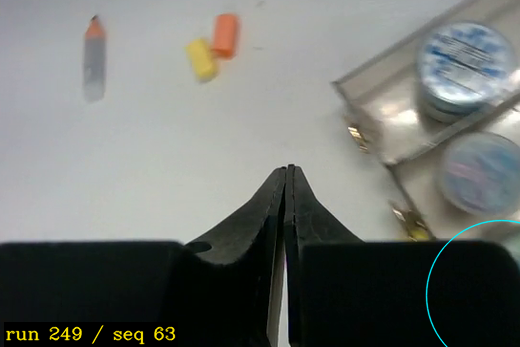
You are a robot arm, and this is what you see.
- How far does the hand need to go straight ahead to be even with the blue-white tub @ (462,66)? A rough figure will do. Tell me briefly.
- 117 mm in the pointing direction.
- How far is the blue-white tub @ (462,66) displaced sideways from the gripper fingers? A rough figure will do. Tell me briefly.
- It comes to 118 mm right.
